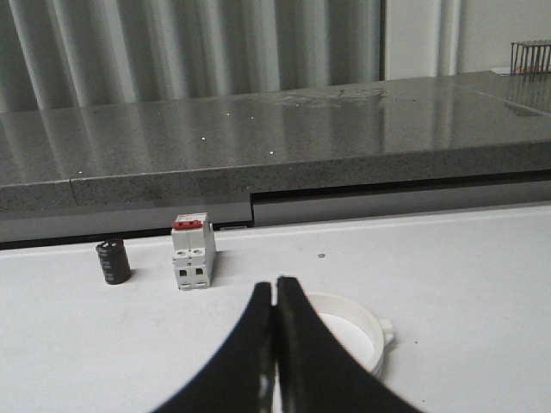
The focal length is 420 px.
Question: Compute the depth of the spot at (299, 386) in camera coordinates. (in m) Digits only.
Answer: 0.069

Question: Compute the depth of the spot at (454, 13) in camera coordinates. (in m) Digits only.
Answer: 1.021

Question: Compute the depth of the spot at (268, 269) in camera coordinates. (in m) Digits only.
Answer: 0.501

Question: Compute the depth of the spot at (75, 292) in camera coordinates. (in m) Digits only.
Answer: 0.493

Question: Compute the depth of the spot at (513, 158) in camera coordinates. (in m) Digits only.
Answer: 0.551

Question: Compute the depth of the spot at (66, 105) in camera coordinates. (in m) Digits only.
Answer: 1.078

